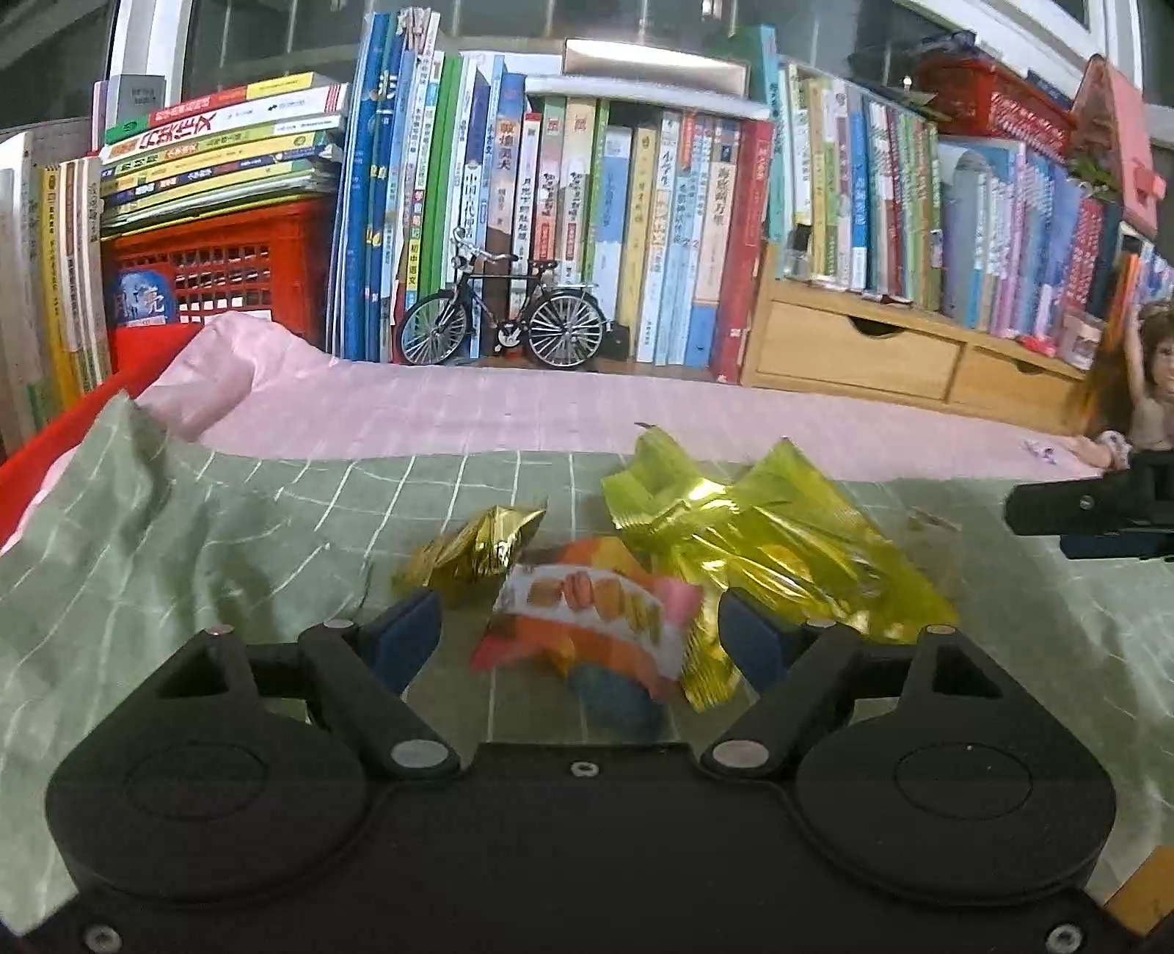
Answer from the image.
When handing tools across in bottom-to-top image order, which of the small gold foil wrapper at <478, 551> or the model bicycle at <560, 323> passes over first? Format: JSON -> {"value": "the small gold foil wrapper"}
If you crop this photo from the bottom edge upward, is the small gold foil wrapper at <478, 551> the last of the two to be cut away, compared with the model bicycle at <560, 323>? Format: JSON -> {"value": "no"}
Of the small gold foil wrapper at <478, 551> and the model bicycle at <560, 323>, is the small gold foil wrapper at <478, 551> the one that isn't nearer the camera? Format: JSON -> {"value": "no"}
